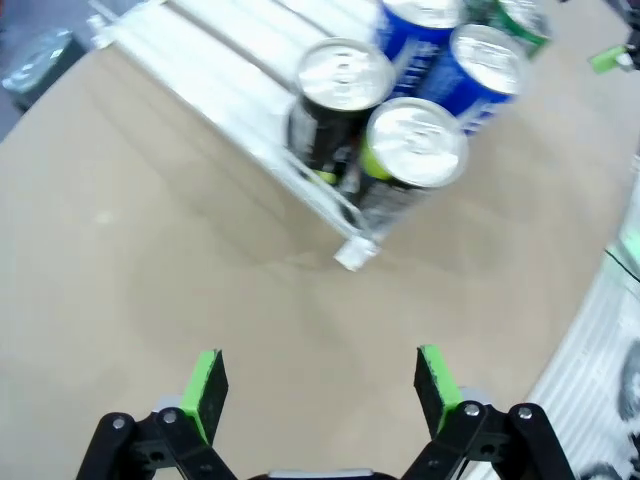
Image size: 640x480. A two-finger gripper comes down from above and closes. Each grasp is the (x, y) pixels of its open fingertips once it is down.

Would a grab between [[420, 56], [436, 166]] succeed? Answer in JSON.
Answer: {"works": false, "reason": "finger_hits_object"}

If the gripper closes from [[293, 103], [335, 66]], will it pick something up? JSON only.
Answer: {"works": false, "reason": "too_narrow"}

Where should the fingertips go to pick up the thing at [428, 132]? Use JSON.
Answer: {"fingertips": [[278, 69], [399, 86]]}

